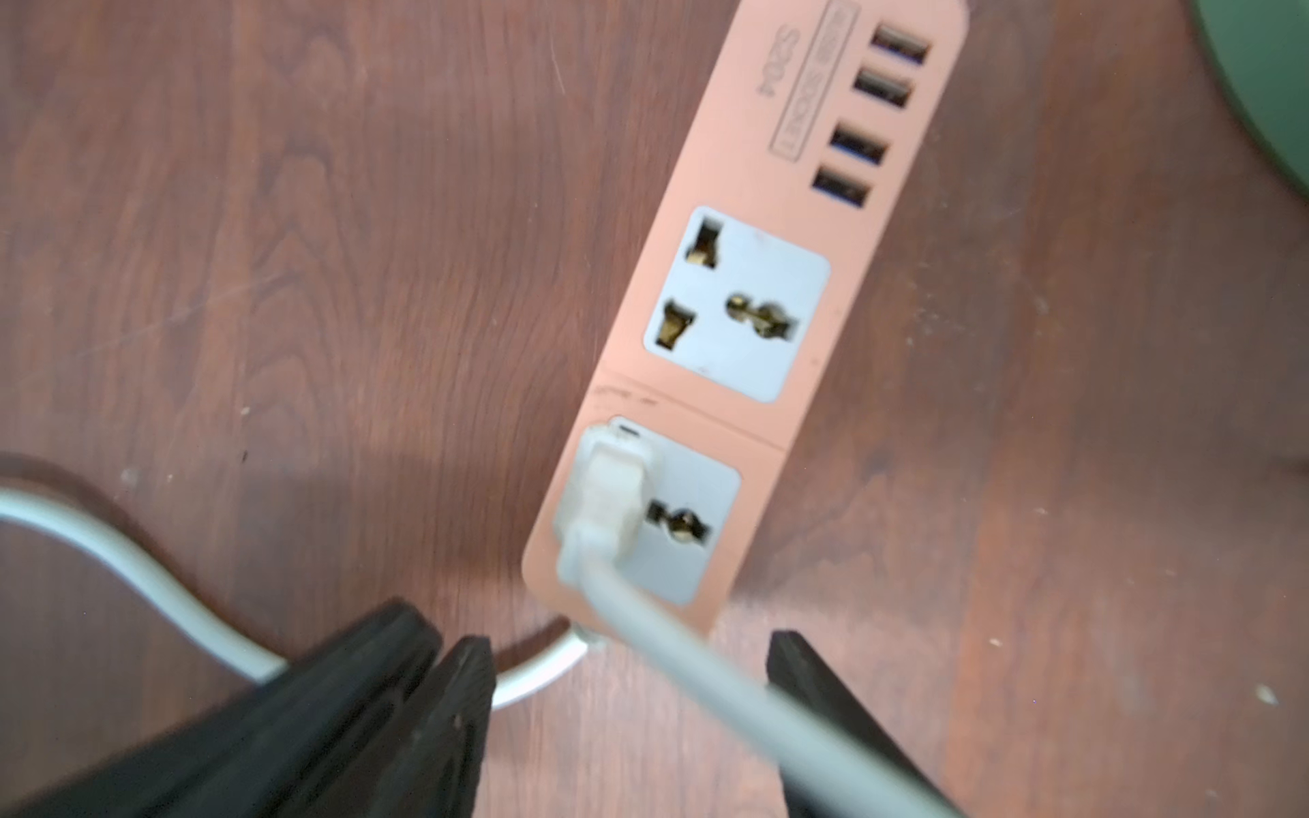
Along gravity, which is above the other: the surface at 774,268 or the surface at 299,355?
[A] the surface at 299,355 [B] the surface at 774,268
[B] the surface at 774,268
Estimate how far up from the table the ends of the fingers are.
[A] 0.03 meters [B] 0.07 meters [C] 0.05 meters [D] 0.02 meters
[C] 0.05 meters
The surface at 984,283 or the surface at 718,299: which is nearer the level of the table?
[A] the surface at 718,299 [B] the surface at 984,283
[B] the surface at 984,283
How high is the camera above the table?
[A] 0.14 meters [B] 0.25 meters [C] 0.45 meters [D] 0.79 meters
[A] 0.14 meters
